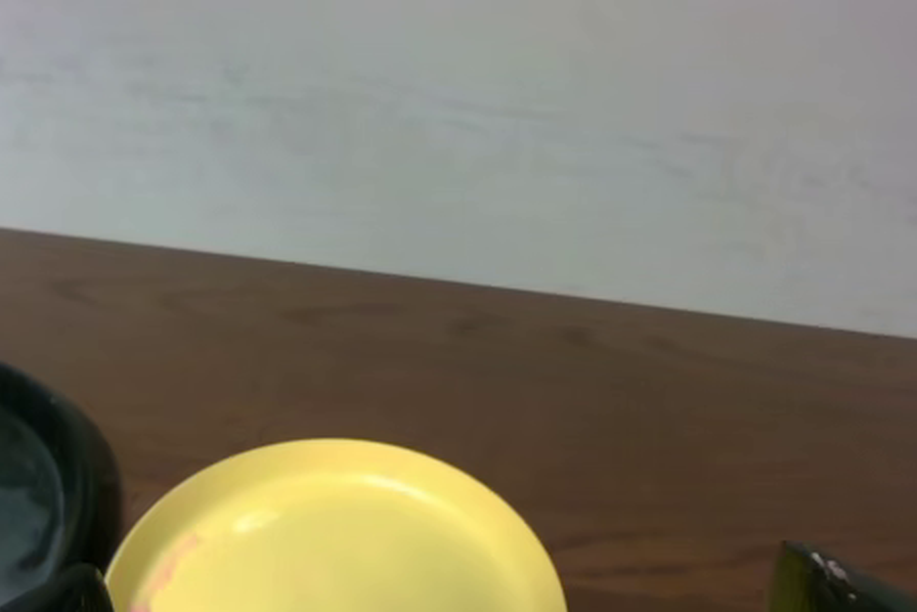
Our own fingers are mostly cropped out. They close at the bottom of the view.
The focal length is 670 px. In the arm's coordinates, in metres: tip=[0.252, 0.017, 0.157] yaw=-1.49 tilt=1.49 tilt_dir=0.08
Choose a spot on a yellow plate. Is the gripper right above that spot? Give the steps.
Yellow plate: pixel (332, 580)
Spot straight below the gripper: below the image
Gap right in the image ≈ -0.027 m
Gap up in the image ≈ 0.151 m
Image right, in the arm's axes = (cos(yaw), sin(yaw)) = (cos(-1.49), sin(-1.49)) = (0.081, -0.997)
Image up, in the arm's axes = (-sin(yaw), cos(yaw)) = (0.997, 0.081)
Move = gap right × image right + gap up × image up = -0.027 × (0.081, -0.997) + 0.151 × (0.997, 0.081) = (0.148, 0.039) m
Target = tip + move = (0.252, 0.017) + (0.148, 0.039) = (0.400, 0.056) m
Length of the move = √(0.148² + 0.039²) = 0.153 m
Lined up (within 0.02 m)? 0.153 ≥ 0.02, so no
